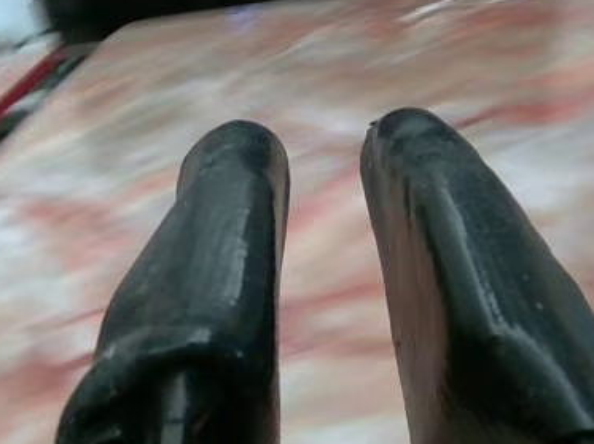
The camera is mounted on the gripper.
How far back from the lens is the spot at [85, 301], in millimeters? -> From where the picture was taken, the spot at [85, 301] is about 316 millimeters away.
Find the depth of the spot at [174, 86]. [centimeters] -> Seen from the camera, the spot at [174, 86] lies at a depth of 61.5 centimeters.
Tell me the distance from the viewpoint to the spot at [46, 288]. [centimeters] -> From where the picture was taken, the spot at [46, 288] is about 33.4 centimeters away.
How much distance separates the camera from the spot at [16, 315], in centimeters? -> Looking through the camera, the spot at [16, 315] is about 31.8 centimeters away.
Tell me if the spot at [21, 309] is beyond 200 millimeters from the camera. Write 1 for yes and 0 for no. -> 1
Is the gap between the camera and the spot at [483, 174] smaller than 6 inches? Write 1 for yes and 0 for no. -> 1
